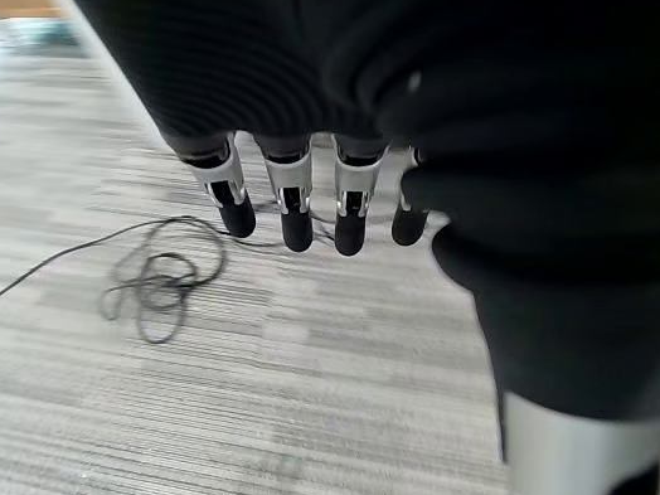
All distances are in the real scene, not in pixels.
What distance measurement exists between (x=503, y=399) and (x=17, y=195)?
3.820ft

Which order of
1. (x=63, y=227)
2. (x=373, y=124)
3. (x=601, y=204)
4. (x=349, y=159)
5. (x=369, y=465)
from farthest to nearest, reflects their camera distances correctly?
(x=63, y=227) > (x=369, y=465) > (x=349, y=159) > (x=373, y=124) > (x=601, y=204)

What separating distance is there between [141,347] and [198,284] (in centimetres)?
14.9

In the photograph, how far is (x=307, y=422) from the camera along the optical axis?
22.45 inches

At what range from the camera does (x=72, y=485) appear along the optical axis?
1.750ft

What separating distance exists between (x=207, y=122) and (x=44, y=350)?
80.0 cm

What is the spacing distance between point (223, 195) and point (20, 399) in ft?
2.336

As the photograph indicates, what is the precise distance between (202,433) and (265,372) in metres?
0.129

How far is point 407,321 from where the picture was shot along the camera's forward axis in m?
0.670

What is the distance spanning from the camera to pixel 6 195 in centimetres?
94.3

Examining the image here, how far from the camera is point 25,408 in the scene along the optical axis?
610mm

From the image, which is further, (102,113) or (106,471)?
(102,113)

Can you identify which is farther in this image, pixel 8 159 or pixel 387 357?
pixel 8 159

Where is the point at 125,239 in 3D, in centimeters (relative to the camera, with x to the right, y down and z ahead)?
(-42.4, -1.4, 82.9)

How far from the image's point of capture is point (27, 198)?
0.936 m

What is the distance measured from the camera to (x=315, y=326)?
67.4 centimetres

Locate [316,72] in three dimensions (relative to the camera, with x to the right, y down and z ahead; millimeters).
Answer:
(-2, -24, 57)

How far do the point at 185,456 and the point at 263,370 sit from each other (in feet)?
0.541

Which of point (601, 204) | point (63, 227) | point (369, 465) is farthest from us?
point (63, 227)

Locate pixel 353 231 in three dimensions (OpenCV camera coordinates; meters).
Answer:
(0.011, -0.007, 0.178)

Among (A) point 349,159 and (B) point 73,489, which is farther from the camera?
(B) point 73,489

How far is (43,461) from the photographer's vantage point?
55.5 cm

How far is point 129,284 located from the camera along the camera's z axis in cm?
76.4
